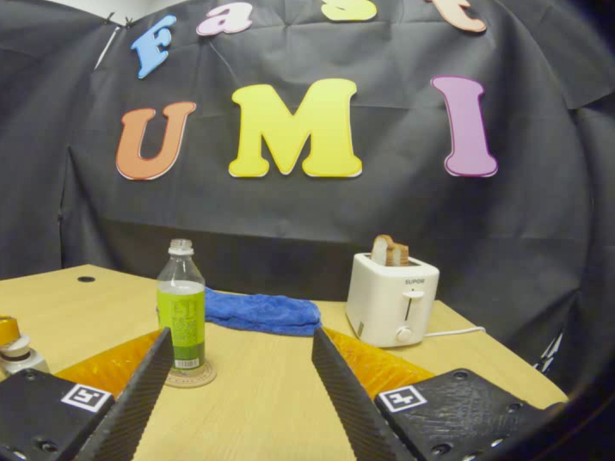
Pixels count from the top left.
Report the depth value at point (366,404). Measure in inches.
3
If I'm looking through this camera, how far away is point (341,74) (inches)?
28
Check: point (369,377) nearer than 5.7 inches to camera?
yes
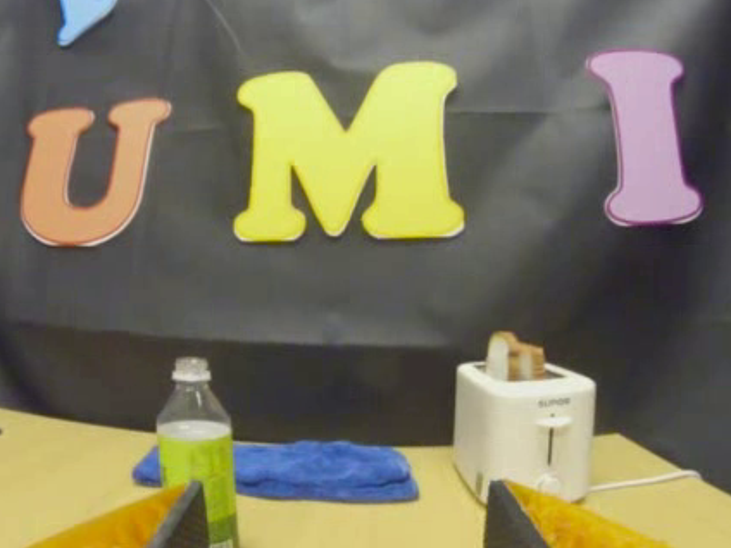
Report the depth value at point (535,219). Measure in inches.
31
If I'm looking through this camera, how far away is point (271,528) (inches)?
21
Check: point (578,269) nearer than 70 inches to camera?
yes
